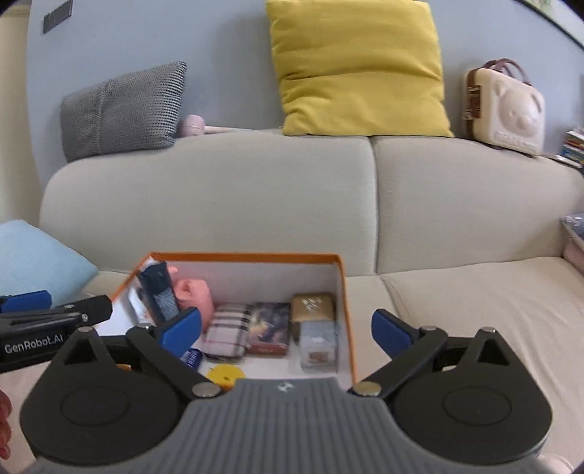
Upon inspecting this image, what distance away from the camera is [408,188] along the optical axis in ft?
1.75

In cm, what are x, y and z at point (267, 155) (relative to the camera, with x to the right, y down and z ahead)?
(-5.8, -19.9, 53.7)

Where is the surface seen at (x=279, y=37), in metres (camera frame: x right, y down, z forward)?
(-0.037, -0.491, 0.479)

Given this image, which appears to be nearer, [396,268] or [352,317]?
[352,317]

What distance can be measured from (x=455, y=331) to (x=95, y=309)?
0.52 m

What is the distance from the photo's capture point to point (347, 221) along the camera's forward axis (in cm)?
55.5

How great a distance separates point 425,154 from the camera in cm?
52.1

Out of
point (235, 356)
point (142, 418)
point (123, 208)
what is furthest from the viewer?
point (123, 208)

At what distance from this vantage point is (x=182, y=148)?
55.0cm

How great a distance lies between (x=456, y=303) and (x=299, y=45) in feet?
2.10

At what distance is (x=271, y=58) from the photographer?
1.847 ft

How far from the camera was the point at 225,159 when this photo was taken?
0.54 m

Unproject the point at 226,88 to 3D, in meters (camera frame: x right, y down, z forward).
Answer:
(-0.181, -0.430, 0.607)

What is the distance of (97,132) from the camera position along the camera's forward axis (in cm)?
54.8

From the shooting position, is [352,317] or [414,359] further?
[352,317]

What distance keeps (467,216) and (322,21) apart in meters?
0.55

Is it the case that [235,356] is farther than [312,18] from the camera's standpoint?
No

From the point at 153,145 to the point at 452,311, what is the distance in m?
0.74

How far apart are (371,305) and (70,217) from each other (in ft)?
2.64

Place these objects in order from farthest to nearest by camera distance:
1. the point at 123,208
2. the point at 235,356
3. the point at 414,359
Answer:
the point at 123,208 > the point at 235,356 > the point at 414,359

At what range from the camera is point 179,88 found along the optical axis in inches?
21.90

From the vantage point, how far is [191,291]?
35.8cm

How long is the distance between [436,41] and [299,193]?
51.0 cm
